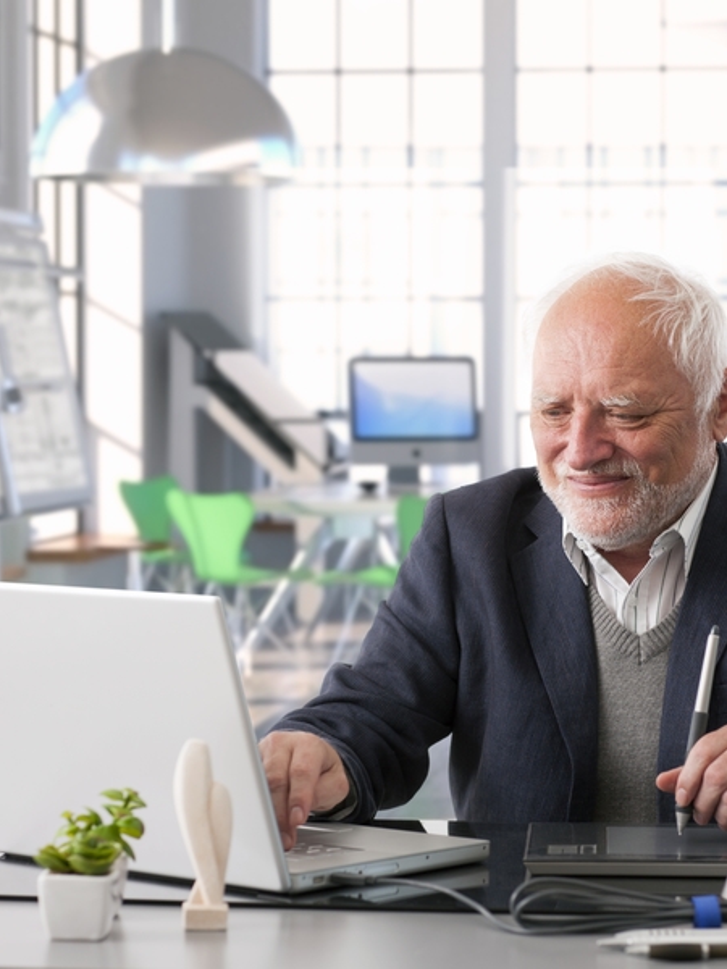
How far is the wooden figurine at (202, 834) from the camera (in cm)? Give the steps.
Endpoints: (197, 739), (212, 930)
Physical size ≈ 14.6 cm
Size in pixels = √((212 − 197)² + (930 − 739)²) = 192 px
Focal length ≈ 1680 px
Distance = focal length × physical size / size in pixels = 1680 × 14.6 / 192 = 127.8 cm
